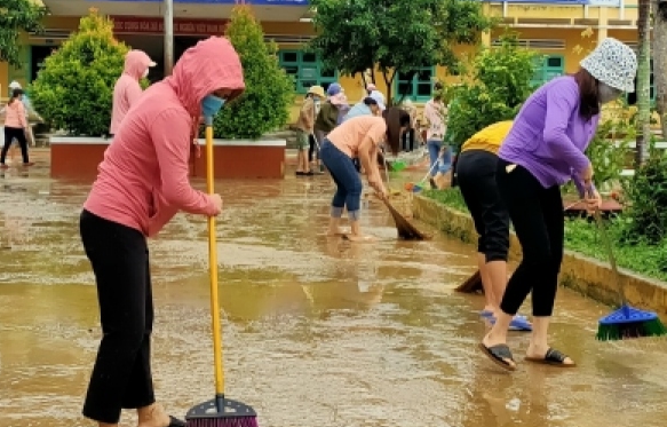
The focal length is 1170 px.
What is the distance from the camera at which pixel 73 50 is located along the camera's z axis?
16.8 metres

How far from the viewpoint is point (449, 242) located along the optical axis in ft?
34.0

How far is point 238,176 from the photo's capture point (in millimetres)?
17198

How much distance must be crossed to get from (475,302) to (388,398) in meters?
2.45

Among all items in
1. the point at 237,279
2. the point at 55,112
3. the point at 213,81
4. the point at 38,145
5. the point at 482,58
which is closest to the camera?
the point at 213,81

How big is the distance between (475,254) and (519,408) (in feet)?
15.3

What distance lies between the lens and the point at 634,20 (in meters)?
29.7

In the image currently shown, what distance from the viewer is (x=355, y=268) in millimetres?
8390

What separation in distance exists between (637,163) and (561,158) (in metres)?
5.45

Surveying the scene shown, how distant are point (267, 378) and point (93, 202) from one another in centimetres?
156

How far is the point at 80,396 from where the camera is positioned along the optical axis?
15.3 feet

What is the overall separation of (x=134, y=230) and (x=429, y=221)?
8241 mm

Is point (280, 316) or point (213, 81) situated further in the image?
point (280, 316)

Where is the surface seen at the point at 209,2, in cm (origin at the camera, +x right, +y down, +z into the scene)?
(-290, -493, 2708)

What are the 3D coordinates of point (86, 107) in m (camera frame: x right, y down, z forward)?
(-3.54, -1.53, 16.63)

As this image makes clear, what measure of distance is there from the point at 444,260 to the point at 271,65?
27.0ft

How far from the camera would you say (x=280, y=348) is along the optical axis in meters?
5.62

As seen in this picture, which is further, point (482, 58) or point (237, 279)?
point (482, 58)

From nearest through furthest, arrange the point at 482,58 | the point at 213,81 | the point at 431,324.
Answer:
the point at 213,81
the point at 431,324
the point at 482,58

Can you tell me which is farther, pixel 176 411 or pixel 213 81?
pixel 176 411

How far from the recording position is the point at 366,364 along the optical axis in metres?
5.33

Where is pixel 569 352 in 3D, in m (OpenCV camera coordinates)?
(1.16, 0.68, 5.78)

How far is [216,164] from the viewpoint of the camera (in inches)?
654
